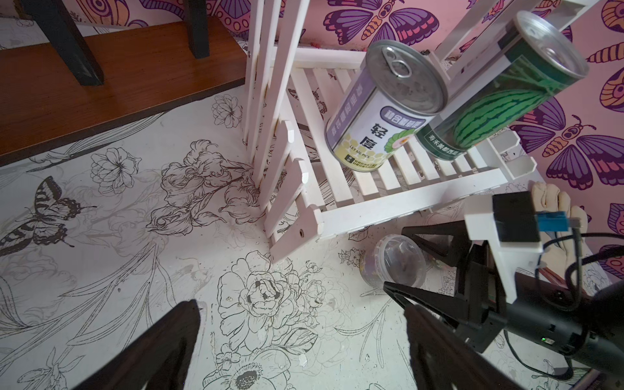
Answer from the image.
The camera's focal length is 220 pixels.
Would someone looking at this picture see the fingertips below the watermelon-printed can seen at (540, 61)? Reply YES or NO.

YES.

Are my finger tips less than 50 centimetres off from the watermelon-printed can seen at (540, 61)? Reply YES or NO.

YES.

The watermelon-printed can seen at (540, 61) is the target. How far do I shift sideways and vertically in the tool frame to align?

Right: 18.5 centimetres / up: 9.5 centimetres.

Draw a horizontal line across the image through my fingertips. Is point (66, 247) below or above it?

Above.

